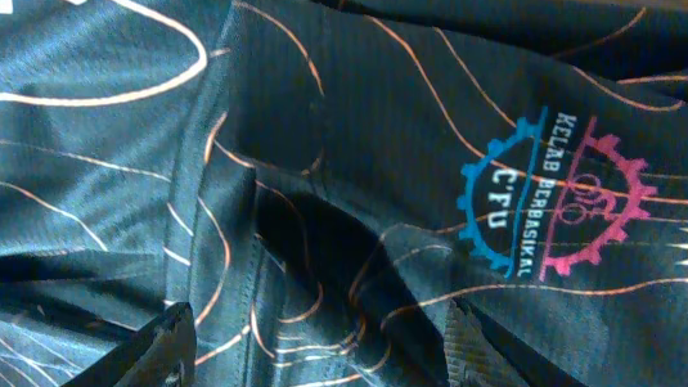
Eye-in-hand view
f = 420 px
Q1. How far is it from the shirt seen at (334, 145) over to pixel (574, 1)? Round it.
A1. 7 cm

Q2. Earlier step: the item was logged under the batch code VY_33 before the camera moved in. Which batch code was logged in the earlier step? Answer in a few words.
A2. VY_33

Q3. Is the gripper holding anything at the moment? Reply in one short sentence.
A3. No, the gripper's jaws look open and nothing is held between them.

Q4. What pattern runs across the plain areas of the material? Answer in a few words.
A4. Thin, pale wavy lines

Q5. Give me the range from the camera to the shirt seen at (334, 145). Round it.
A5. 11 cm

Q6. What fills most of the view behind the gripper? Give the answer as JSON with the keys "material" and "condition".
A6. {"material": "dark fabric", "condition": "wrinkled"}

